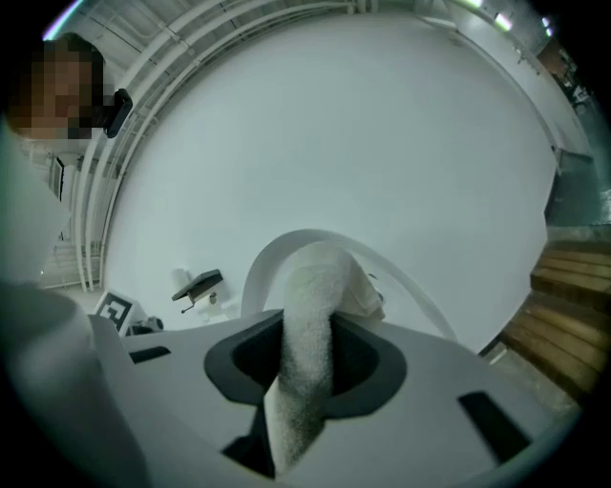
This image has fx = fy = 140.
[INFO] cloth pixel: (313, 295)
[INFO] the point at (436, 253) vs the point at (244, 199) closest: The point at (436, 253)
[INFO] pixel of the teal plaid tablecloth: Not found
